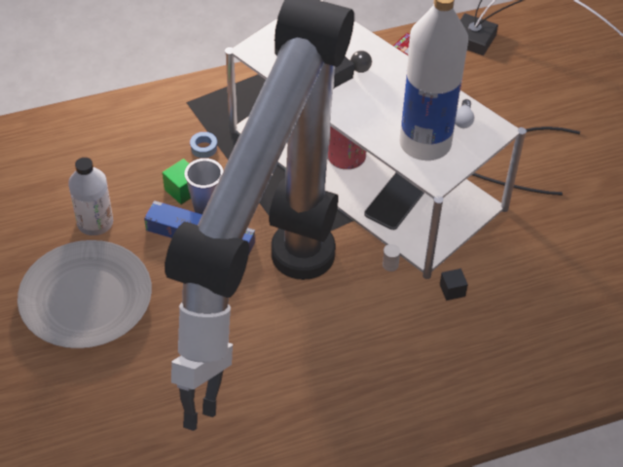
camera depth of the phone at (393,202) (meters): 2.2
camera depth of the bottle at (433,83) (meters): 1.9
camera depth of the spot at (525,116) (meters): 2.3
camera depth of the block at (176,182) (meters): 2.2
camera depth of the cube at (454,284) (meters): 2.0
camera depth of the spot at (362,387) (meters): 2.0
measured depth of the spot at (100,199) (meters): 2.1
camera proximity the spot at (242,143) vs the spot at (185,12): spot at (242,143)
